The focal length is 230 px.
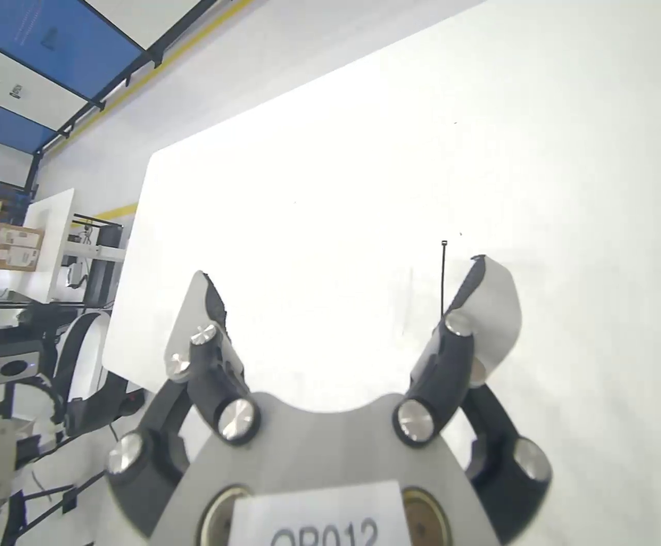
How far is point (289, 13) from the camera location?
1.34m

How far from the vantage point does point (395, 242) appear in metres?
0.29

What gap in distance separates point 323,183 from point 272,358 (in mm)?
279

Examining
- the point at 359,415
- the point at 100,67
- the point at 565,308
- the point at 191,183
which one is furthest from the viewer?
the point at 100,67

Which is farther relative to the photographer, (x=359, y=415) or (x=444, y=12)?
(x=444, y=12)

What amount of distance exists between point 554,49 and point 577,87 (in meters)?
0.06

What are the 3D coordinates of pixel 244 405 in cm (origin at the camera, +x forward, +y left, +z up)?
(6.0, 2.7, -3.9)

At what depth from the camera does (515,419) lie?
0.683 ft

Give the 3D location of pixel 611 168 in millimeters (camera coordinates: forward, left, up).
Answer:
(210, -242, 80)

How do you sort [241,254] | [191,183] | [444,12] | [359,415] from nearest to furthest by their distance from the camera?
[359,415] → [241,254] → [191,183] → [444,12]

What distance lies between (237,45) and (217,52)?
0.665ft

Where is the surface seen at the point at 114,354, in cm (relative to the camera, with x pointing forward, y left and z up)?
(51.5, 52.0, -22.0)

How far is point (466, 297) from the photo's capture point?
8.6 cm

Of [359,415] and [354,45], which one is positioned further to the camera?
[354,45]

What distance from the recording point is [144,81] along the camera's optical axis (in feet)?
6.58

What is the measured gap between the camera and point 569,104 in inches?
9.27

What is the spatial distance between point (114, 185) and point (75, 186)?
0.91 meters

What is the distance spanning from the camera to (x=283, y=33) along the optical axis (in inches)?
52.91

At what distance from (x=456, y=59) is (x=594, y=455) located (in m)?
0.43

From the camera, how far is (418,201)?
287 millimetres

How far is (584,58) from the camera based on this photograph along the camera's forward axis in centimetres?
23.6

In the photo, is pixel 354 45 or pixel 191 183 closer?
pixel 191 183

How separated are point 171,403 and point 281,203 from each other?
1.138 feet
